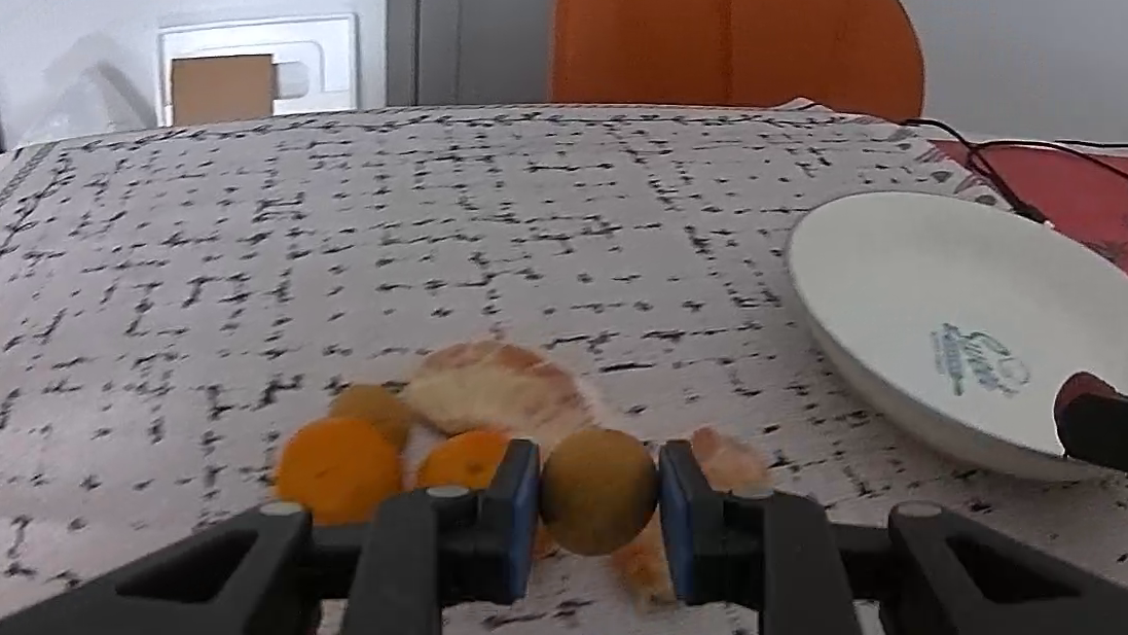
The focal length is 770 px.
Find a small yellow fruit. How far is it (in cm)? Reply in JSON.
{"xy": [602, 473], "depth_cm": 13.6}
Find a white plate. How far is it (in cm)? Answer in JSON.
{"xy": [956, 311], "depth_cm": 35.0}
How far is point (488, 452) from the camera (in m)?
0.207
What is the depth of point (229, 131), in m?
0.464
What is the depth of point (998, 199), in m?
0.463
